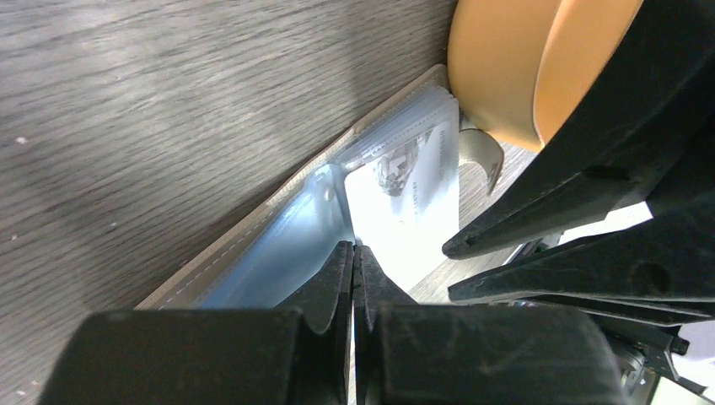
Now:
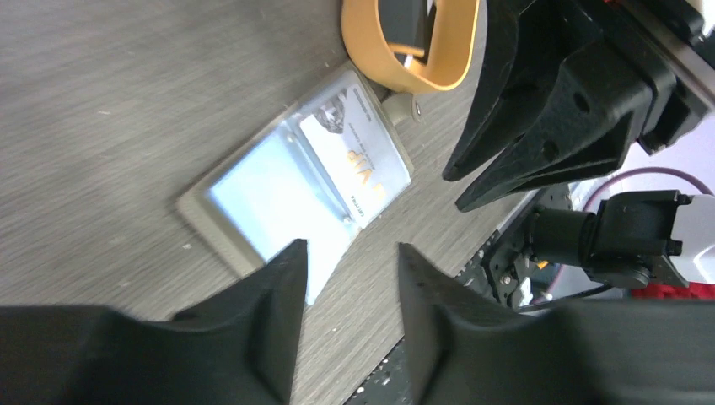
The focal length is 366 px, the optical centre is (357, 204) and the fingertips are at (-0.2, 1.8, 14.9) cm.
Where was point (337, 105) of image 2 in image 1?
[410, 153]
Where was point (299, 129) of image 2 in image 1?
[343, 185]
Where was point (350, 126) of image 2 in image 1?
[413, 184]
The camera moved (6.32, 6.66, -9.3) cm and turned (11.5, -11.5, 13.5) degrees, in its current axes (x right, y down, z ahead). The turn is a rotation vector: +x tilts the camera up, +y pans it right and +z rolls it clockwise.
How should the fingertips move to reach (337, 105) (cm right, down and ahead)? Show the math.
In image 1: (410, 153)
Lens distortion: small
With the camera's turn undone = (410, 153) rotated by (-11.5, 11.5, -13.5) degrees = (481, 205)
Disparity in x = 481 - 337 = 144 px
Pixels from centre = 481 - 357 = 124 px
Depth = (focal length × move right - pixels from centre × move ahead) / disparity = (366 × 6.32 - 124 × (-9.3)) / 144 = (2313.12 - (-1153.2)) / 144 = 3466.32 / 144 = 24.1 cm
Right of the camera = (x - centre x) × depth / focal length = (337 - 357) × 24.1 / 366 = -1.3 cm
Down from the camera = (y - centre y) × depth / focal length = (105 - 204) × 24.1 / 366 = -6.5 cm
Offset = (right, down, depth) - fingertips = (-1.3, -6.5, 24.1) - (-0.2, 1.8, 14.9) = (-1.1, -8.3, 9.2) cm
Between the fingers? no
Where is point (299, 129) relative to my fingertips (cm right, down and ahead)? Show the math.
In image 1: (343, 185)
Lens distortion: small
With the camera's turn undone = (343, 185) rotated by (-11.5, 11.5, -13.5) degrees = (421, 254)
Disparity in y = 254 - 129 = 125 px
Pixels from centre = 254 - 204 = 50 px
Depth = (focal length × move down - pixels from centre × move ahead) / disparity = (366 × 6.66 - 50 × (-9.3)) / 125 = (2437.56 - (-465)) / 125 = 2902.56 / 125 = 23.2 cm
Right of the camera = (x - centre x) × depth / focal length = (299 - 357) × 23.2 / 366 = -3.7 cm
Down from the camera = (y - centre y) × depth / focal length = (129 - 204) × 23.2 / 366 = -4.8 cm
Offset = (right, down, depth) - fingertips = (-3.7, -4.8, 23.2) - (-0.2, 1.8, 14.9) = (-3.5, -6.6, 8.3) cm
Between the fingers? no
